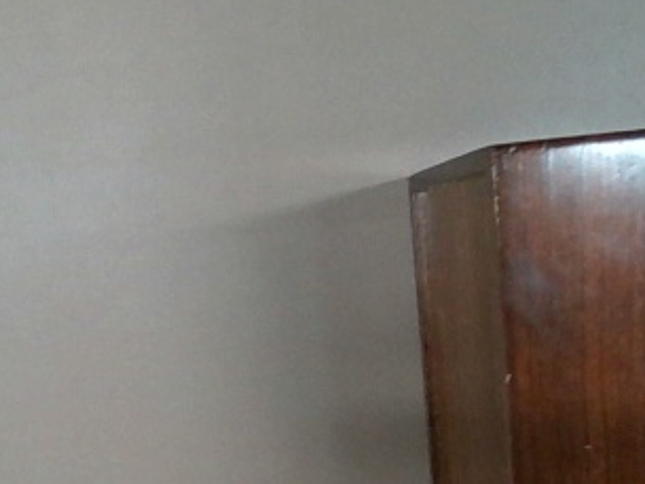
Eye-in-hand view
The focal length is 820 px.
In camera coordinates, the point at <398, 17> has a depth of 62.5 centimeters.
The point at <610, 214> lies at a distance from the point at <553, 250> of about 3.1 centimeters.
Comparing the point at <553, 250> with the point at <544, 9>, the object at greater depth is the point at <544, 9>.
